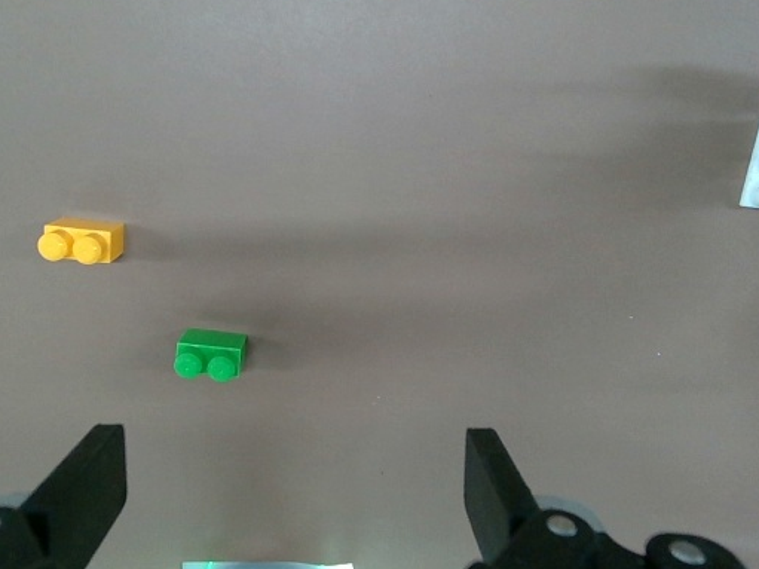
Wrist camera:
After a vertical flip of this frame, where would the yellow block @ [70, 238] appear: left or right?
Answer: left
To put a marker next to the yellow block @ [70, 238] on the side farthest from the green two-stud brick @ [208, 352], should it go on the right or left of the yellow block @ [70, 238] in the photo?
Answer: left
